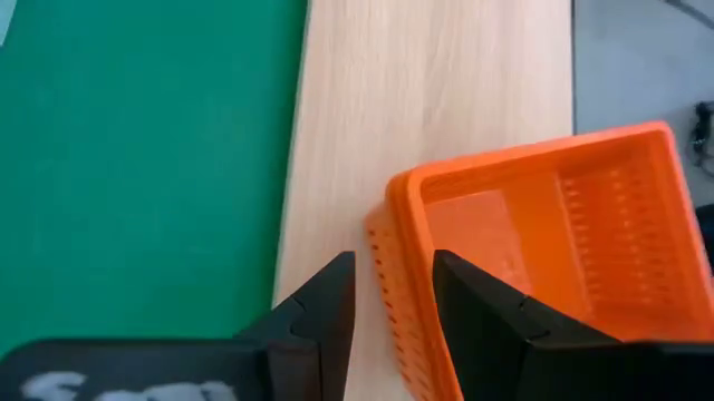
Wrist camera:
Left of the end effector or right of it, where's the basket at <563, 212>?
Right.

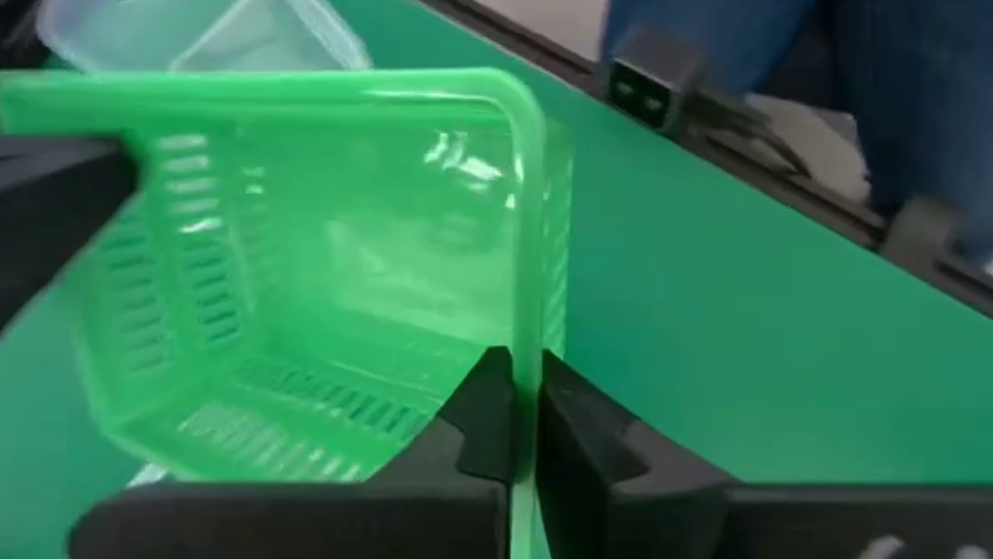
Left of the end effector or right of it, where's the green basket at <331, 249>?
Left.

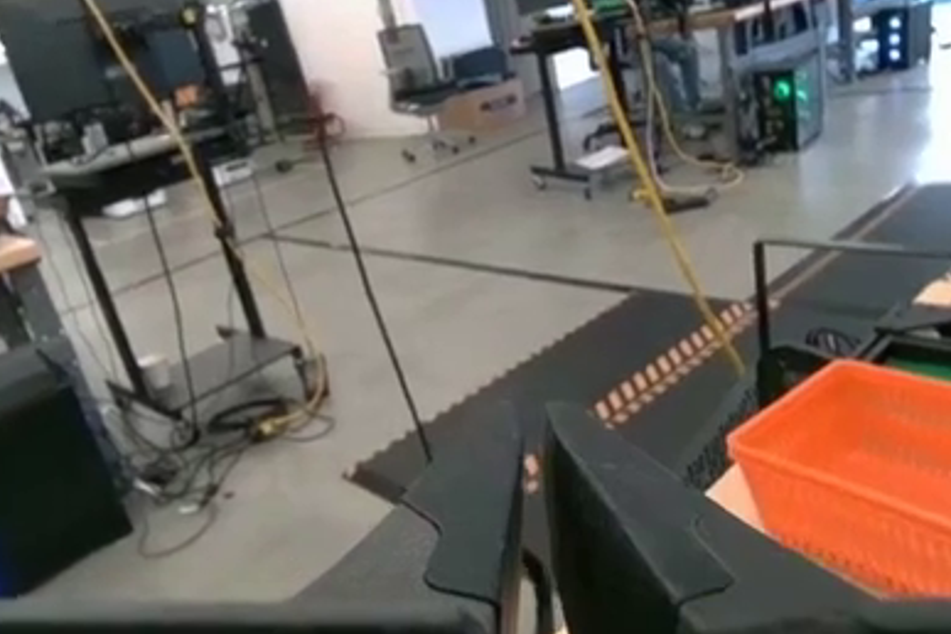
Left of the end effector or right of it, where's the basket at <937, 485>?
Right.

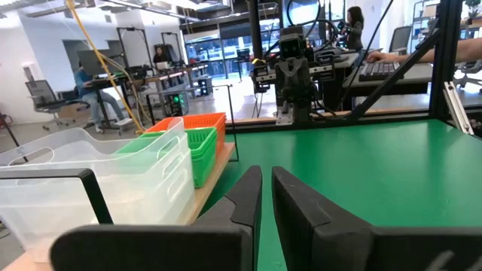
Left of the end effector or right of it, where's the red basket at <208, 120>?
Left.

